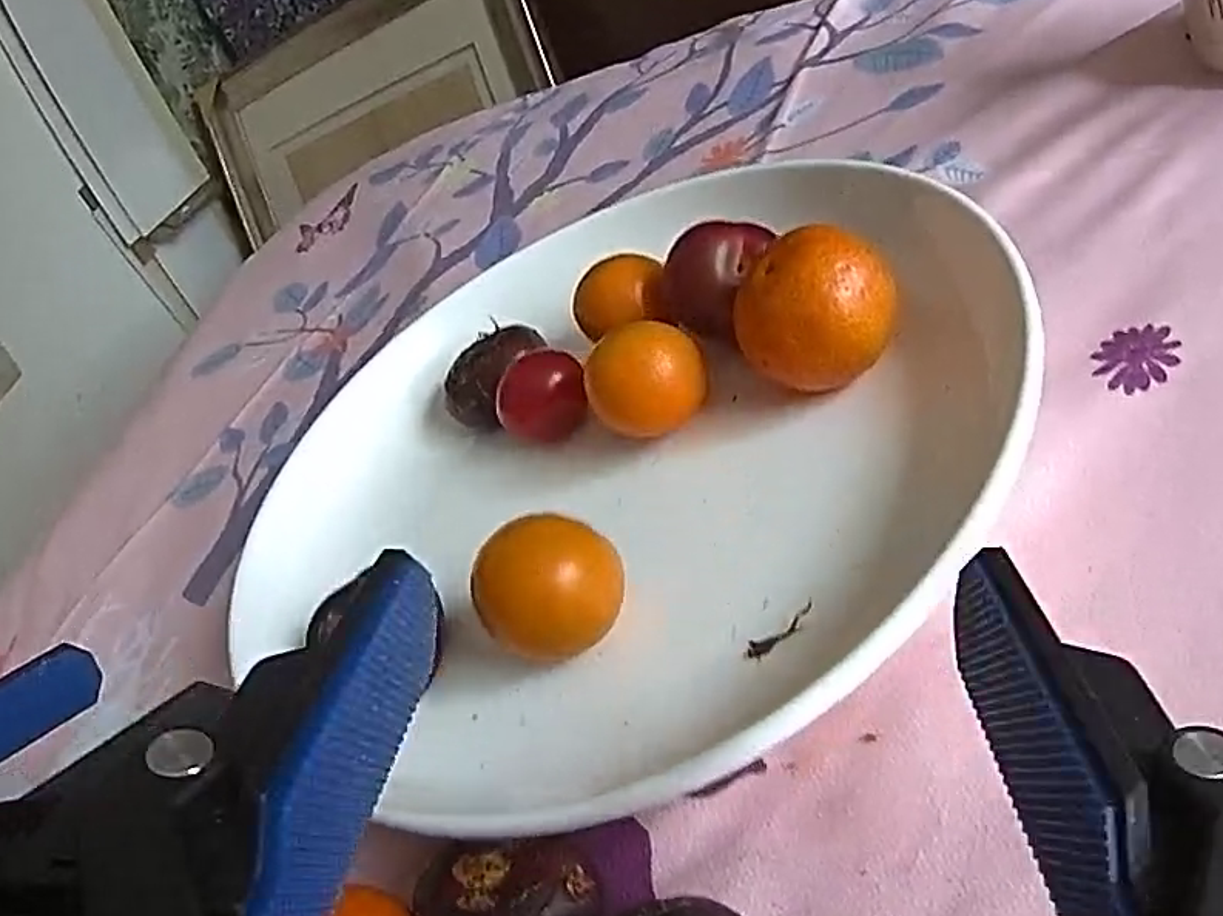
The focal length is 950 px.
[INFO] object width the small orange fruit @ (540, 582): 36mm
[INFO] closer one (the white plate, the red fruit @ (540, 401)): The white plate
[INFO] dist the small orange fruit @ (540, 582) to the red fruit @ (540, 401): 96mm
